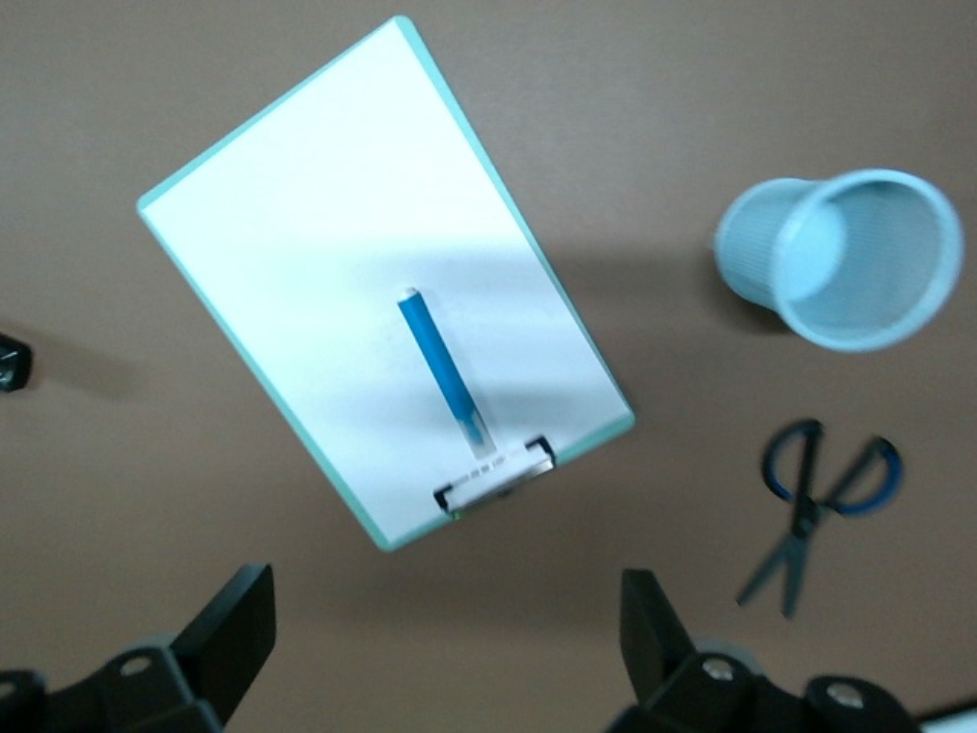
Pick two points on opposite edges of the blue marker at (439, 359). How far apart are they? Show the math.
True span: about 13.3 cm
Edge pixels: (406, 292), (486, 455)
Apparent span = sqrt((486 - 406)^2 + (455 - 292)^2) = 182 px
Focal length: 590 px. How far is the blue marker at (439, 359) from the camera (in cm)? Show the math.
Depth = focal length * true span / apparent span = 590 * 13.3 / 182 = 43.1 cm
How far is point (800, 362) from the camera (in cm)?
40.8
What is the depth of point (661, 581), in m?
0.461
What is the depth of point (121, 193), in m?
0.399
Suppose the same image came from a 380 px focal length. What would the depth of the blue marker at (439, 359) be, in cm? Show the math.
Depth = focal length * true span / apparent span = 380 * 13.3 / 182 = 27.8 cm
